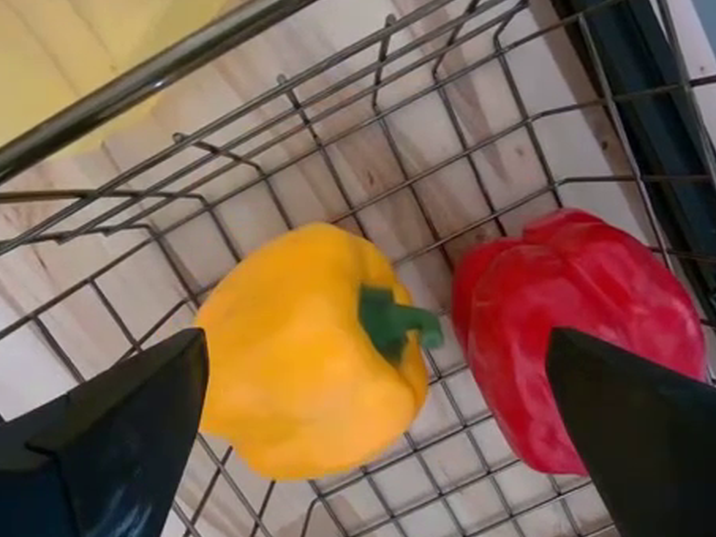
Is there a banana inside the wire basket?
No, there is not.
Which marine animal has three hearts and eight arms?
The octopus.
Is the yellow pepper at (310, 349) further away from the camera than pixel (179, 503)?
no
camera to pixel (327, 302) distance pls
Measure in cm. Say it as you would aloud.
fourteen centimetres
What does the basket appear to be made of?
The basket appears to be made of metal wire.
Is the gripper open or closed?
The gripper is open.
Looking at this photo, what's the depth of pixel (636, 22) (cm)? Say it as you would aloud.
eighteen centimetres
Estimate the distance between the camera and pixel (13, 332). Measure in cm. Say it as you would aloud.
twenty-one centimetres
